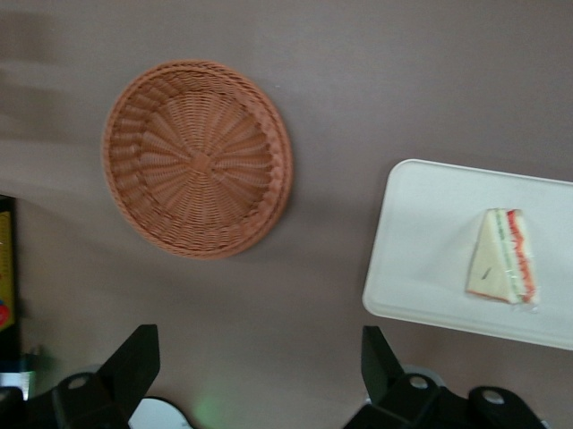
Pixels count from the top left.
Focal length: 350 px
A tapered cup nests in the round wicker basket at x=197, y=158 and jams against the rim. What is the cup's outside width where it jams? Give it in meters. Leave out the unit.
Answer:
0.276
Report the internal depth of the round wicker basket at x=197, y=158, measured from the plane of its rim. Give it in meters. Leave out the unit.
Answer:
0.046
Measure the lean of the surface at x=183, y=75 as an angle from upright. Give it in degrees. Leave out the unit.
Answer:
29
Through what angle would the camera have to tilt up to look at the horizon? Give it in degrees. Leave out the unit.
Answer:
75
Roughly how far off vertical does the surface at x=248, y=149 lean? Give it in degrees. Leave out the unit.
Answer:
90
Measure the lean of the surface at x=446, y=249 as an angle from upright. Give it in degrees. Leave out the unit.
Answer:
90
